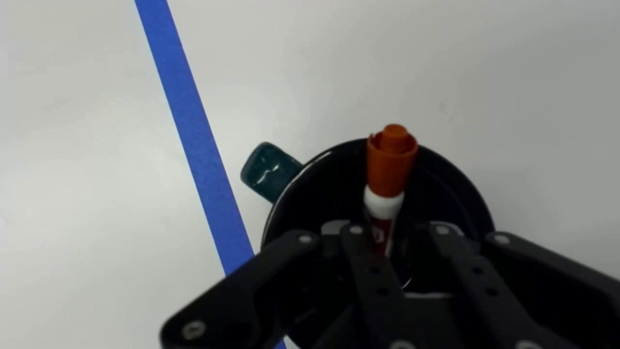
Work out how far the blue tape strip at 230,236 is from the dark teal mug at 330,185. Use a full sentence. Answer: From the blue tape strip at 230,236 to the dark teal mug at 330,185 it is 4.7 inches.
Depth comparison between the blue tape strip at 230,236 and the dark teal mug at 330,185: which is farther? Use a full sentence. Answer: Between the blue tape strip at 230,236 and the dark teal mug at 330,185, the object deeper in the scene is the blue tape strip.
